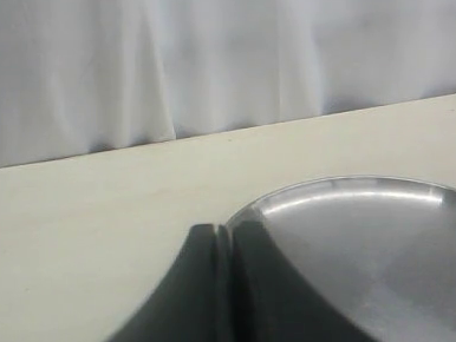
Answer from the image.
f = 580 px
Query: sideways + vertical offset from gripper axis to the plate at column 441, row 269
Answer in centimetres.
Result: Aligning the claw with the plate at column 441, row 269 in the tool frame takes 15.5 cm to the right and 16.8 cm down.
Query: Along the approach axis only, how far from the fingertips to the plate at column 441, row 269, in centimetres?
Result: Looks like 26.4 cm.
